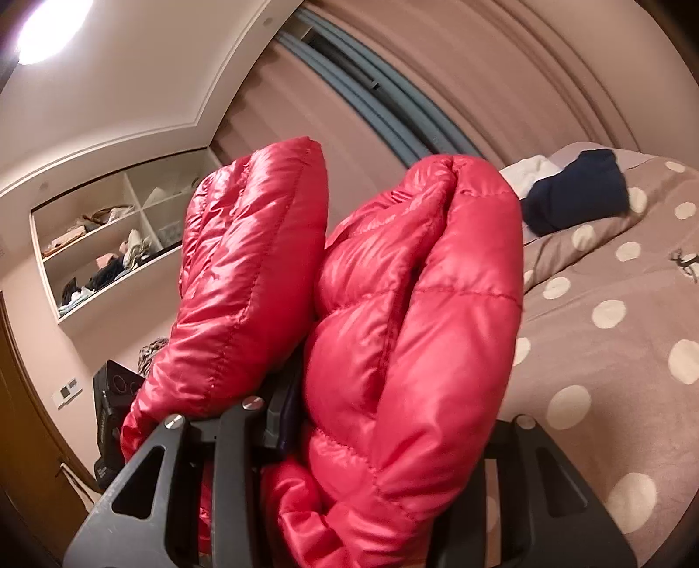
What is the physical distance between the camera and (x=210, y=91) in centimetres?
130.5

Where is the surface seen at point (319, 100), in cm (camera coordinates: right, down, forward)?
(-18.4, -112.3, 134.7)

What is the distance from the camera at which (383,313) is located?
64mm

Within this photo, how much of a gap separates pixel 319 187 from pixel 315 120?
65.37 inches

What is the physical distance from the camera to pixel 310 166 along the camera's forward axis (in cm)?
9.8

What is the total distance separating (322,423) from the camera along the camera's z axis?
72mm

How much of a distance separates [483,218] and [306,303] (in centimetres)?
6.3

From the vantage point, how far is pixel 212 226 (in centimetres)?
9.8

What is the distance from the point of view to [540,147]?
2.984 ft

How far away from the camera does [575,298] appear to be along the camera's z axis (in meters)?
0.368

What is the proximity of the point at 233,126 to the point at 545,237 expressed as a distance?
86.28 inches

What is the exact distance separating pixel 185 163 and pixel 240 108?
62.6cm

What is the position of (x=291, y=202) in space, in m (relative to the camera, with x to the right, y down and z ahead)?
(-0.021, -0.029, 0.091)

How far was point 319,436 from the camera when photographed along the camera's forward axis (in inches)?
2.83

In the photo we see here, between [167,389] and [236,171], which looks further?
[236,171]

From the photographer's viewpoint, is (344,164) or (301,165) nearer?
(301,165)

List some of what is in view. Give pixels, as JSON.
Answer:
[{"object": "dotted bed", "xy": [612, 349]}]

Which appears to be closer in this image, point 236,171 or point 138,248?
point 236,171
